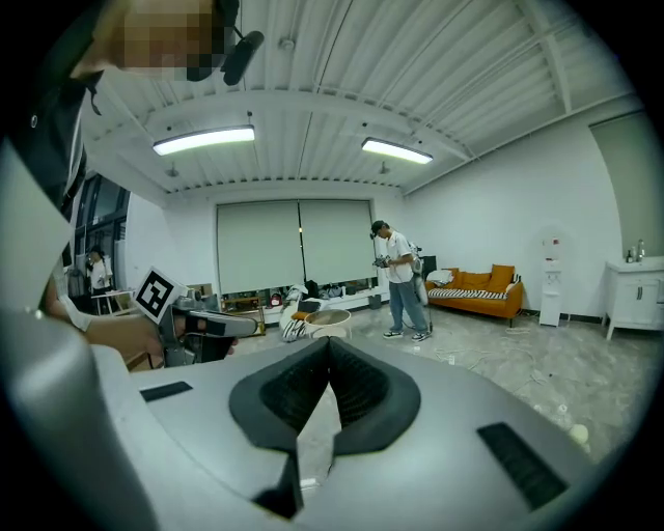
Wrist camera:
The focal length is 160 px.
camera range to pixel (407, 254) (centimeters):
172
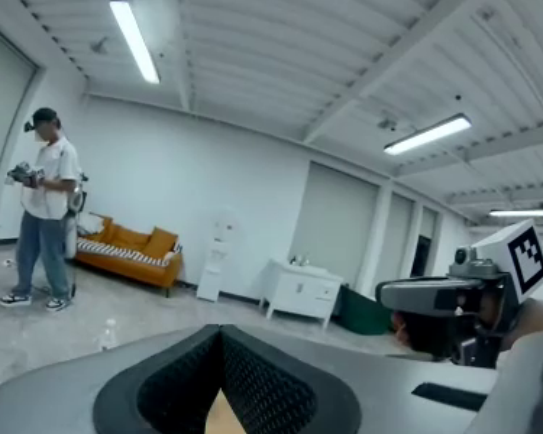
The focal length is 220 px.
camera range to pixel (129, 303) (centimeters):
188
